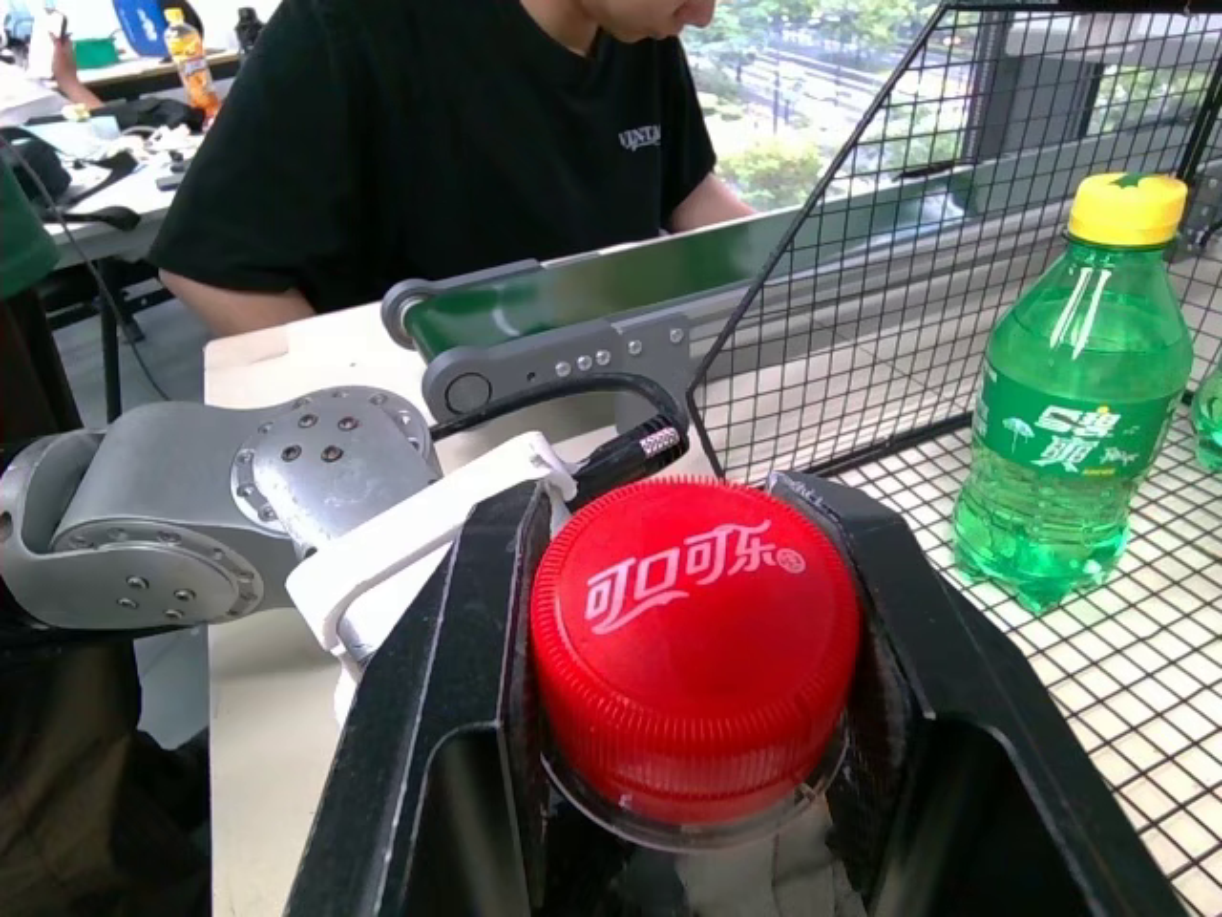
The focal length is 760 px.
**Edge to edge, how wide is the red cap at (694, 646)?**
2.9 centimeters

